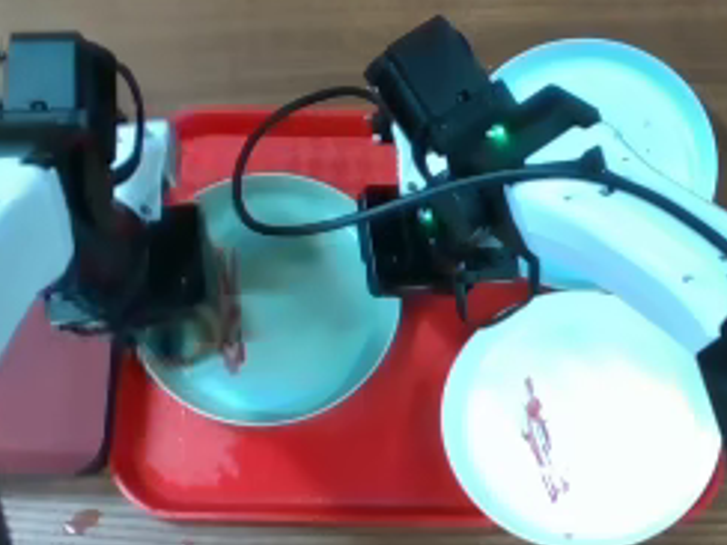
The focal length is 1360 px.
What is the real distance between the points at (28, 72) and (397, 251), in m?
0.241
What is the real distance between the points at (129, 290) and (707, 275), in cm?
37.7
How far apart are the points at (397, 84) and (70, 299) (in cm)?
24.3
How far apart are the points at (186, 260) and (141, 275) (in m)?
0.034
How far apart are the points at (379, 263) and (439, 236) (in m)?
0.048
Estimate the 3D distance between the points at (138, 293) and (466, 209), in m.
0.227
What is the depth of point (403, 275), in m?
0.841
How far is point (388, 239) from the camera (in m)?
0.842
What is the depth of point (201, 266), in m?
0.816
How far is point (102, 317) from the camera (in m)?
0.820
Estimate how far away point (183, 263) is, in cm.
81.8
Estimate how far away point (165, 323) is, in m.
0.836
